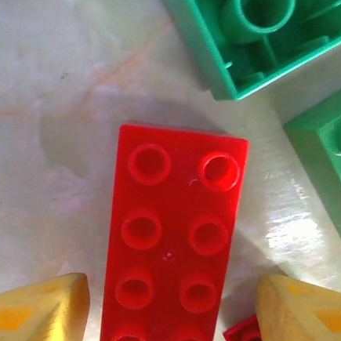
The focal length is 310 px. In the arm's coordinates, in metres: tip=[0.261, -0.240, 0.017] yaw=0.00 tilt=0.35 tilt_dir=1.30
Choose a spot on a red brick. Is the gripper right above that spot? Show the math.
Red brick: at (172, 248)
Spot straight below the gripper: (172, 269)
Offset right in the image: about -0.001 m
Offset up in the image: about 0.012 m
Image right, in the arm's axes = (cos(yaw), sin(yaw)) = (cos(0.00), sin(0.00)) = (1.000, 0.000)
Image up, in the arm's axes = (-sin(yaw), cos(yaw)) = (0.000, 1.000)
Move = offset right * image right + offset up * image up = -0.001 * (1.000, 0.000) + 0.012 * (0.000, 1.000) = (-0.001, 0.012) m
Target = tip + move = (0.261, -0.240) + (-0.001, 0.012) = (0.260, -0.228) m
Distance to move = sqrt((-0.001)^2 + 0.012^2) = 0.012 m
Lined up (within 0.02 m)? 0.012 < 0.02, so yes
